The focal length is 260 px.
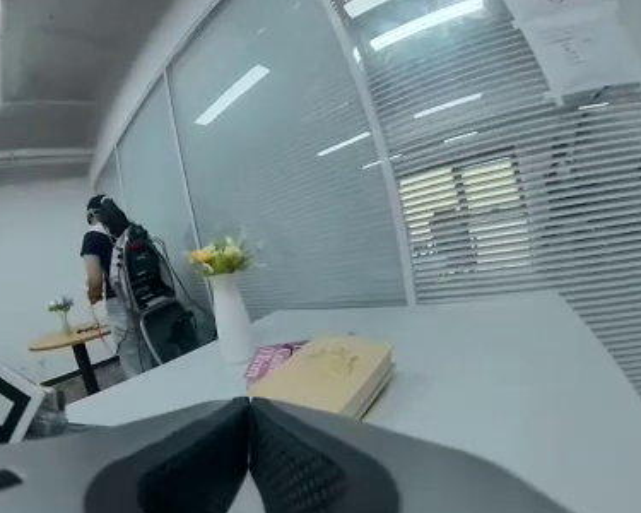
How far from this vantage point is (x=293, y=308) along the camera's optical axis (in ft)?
3.65

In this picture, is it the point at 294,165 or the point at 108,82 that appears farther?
the point at 108,82

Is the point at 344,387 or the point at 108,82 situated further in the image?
the point at 108,82

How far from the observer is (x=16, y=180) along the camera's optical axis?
5.830 feet

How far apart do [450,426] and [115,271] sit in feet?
4.81

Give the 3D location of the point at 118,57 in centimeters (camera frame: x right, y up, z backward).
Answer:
(-185.8, 209.8, -172.8)

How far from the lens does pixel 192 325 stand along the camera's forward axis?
52.29 inches

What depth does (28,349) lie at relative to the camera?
1620 mm

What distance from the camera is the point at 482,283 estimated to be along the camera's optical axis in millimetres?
744

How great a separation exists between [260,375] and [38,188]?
154.82 inches

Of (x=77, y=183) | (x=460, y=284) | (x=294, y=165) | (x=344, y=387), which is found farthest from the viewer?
(x=77, y=183)

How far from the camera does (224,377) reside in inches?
20.96

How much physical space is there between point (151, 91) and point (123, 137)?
65.6 cm

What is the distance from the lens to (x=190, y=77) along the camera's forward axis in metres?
1.23

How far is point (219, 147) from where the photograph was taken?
1195mm

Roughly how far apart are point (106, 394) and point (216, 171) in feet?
3.67

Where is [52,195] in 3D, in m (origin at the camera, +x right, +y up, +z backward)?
(-3.381, 0.888, -2.170)

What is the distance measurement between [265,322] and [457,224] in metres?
0.73

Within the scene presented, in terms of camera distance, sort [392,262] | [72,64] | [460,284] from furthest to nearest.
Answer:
[72,64]
[392,262]
[460,284]

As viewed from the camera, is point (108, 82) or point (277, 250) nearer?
point (277, 250)

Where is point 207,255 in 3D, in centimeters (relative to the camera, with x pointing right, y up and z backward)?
(-26.9, 0.4, -58.0)

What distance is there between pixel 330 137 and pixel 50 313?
3.52 m

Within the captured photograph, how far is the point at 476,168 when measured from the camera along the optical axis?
2.322 ft
